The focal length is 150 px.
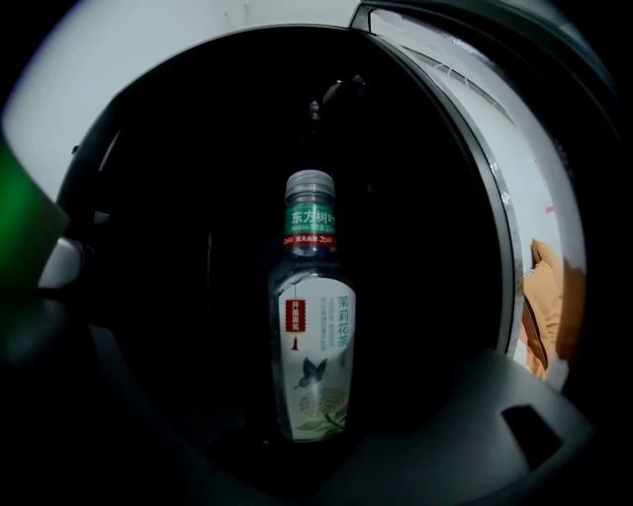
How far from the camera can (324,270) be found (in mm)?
94

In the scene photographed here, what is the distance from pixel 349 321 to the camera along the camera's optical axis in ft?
0.274

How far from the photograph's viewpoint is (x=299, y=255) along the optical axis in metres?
0.092

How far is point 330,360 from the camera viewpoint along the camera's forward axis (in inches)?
2.90

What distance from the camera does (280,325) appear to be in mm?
81

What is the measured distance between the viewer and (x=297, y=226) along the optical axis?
0.098 metres

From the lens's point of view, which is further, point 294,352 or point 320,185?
point 320,185

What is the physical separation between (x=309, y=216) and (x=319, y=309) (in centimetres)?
5.8

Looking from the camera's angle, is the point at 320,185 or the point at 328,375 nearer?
the point at 328,375

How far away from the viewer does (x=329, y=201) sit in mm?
102

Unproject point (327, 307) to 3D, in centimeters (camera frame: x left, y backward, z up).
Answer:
(-0.7, -8.2, -3.4)

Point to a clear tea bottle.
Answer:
[313,336]

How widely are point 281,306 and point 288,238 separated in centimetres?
4.5

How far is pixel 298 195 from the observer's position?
0.337 feet

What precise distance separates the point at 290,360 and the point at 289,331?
1.8 centimetres

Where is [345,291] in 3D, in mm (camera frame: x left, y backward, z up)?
(-18, -87, -26)

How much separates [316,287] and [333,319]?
2.2 cm
